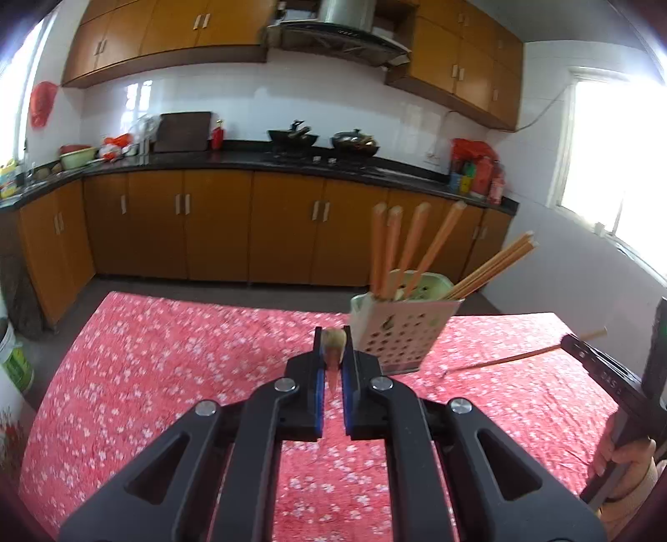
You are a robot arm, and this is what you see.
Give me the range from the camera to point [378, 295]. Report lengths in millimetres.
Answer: 259
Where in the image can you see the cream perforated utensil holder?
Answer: [400, 333]
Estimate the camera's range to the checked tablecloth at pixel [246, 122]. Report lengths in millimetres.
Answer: Not in view.
